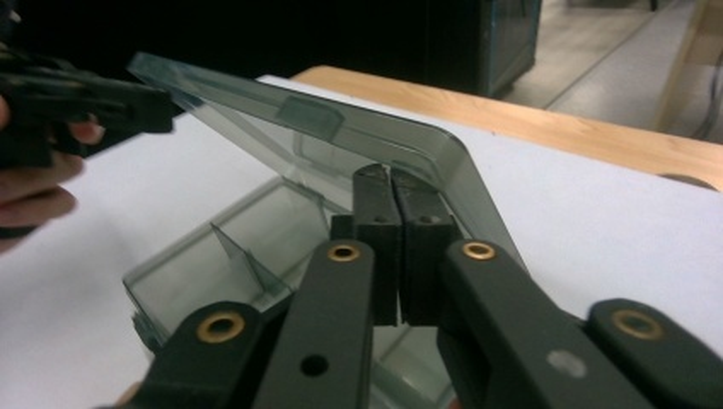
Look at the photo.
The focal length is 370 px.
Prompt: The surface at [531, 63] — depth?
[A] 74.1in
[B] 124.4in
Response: A

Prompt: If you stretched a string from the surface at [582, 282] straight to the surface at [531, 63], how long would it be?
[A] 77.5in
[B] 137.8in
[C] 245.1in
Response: A

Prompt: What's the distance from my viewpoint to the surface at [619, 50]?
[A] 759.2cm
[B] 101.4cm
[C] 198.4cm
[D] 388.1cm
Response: C

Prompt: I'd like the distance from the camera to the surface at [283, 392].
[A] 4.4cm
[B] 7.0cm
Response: A

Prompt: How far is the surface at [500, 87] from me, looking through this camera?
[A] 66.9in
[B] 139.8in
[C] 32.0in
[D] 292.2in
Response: A

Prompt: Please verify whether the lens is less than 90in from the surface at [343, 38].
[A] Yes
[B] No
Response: A

